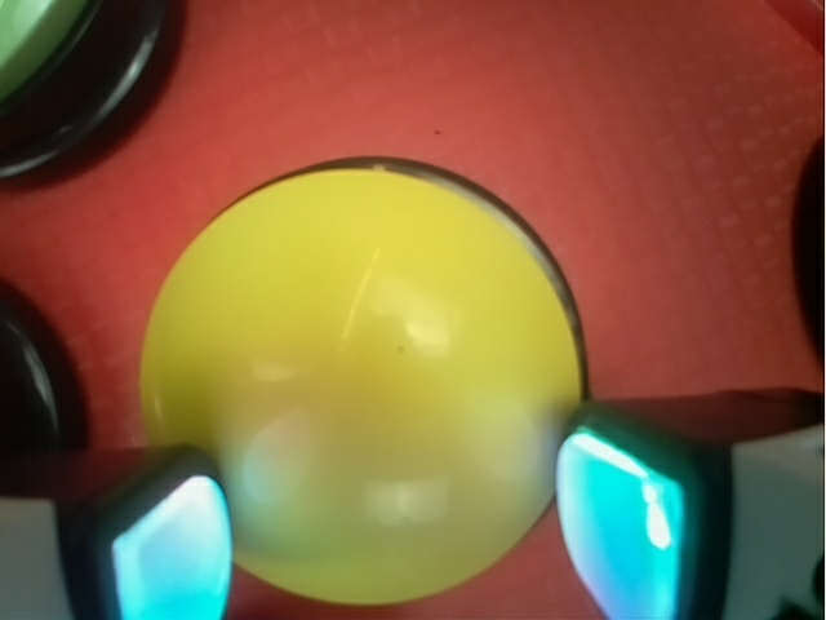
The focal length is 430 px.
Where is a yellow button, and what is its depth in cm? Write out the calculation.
Position in the image: (408, 438)
Edges: (240, 202), (497, 558)
Apparent size = √((497 − 240)² + (558 − 202)²) = 439 px
Real size ≈ 7.2 cm
Depth = focal length × real size / apparent size = 430 × 7.2 / 439 = 7.1 cm
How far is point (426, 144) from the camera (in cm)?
10.1
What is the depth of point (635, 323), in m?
0.102
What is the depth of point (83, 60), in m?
0.081
